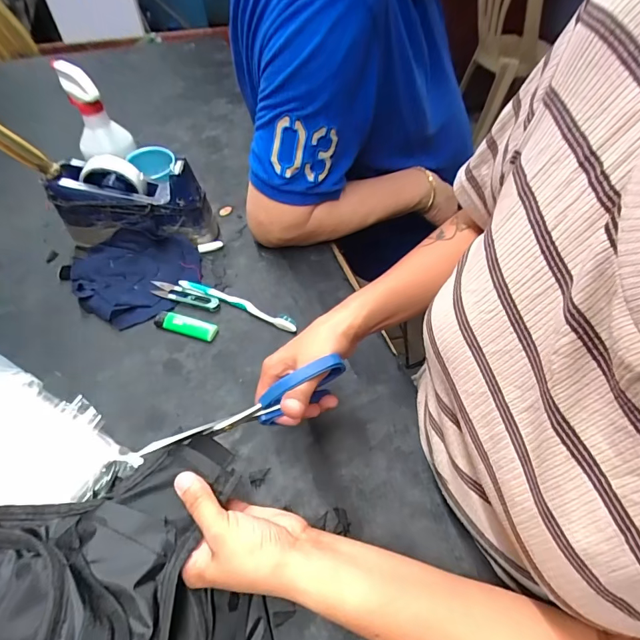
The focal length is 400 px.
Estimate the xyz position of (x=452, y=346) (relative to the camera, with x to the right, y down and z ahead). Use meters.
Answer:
(0.092, 0.019, 0.279)

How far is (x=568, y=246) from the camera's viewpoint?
209 mm

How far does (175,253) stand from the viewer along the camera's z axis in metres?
0.58

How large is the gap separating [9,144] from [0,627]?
0.48 metres

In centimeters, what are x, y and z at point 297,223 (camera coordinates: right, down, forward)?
(-3.0, -12.9, 53.4)

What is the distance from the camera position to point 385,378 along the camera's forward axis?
467 mm

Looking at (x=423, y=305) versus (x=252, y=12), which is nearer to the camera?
(x=423, y=305)

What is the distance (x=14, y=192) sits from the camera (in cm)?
68.5

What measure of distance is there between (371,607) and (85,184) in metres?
0.57

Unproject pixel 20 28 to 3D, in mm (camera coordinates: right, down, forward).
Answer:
(-1045, -1017, 1391)

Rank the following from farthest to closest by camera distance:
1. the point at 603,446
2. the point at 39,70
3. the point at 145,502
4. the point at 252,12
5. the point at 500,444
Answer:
the point at 39,70 → the point at 252,12 → the point at 145,502 → the point at 500,444 → the point at 603,446

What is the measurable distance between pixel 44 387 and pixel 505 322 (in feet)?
1.56

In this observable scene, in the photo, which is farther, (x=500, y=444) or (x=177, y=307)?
(x=177, y=307)

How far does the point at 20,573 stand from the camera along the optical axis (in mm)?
261

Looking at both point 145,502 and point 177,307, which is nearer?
point 145,502

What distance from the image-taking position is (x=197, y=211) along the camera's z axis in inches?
22.11

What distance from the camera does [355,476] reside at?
402 mm

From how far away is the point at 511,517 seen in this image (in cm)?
23.8

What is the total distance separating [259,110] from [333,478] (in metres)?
0.42

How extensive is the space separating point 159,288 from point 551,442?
0.49 meters

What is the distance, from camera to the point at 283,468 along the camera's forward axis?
408 mm

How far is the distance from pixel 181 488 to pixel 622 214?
1.041 feet

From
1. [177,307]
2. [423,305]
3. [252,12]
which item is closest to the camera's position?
[423,305]
